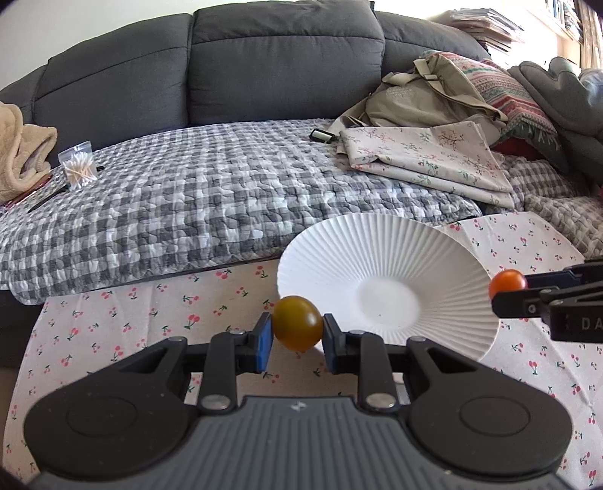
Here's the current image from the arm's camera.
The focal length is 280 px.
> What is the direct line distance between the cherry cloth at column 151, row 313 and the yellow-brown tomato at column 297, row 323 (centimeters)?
20.0 centimeters
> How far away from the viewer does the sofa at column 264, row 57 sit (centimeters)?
63.7 centimeters
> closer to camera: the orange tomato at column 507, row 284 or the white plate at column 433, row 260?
the orange tomato
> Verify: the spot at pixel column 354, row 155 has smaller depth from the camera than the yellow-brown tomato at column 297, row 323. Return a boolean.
false
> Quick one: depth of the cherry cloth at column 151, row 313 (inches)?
10.4 inches
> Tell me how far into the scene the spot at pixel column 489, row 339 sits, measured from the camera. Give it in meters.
0.185 meters
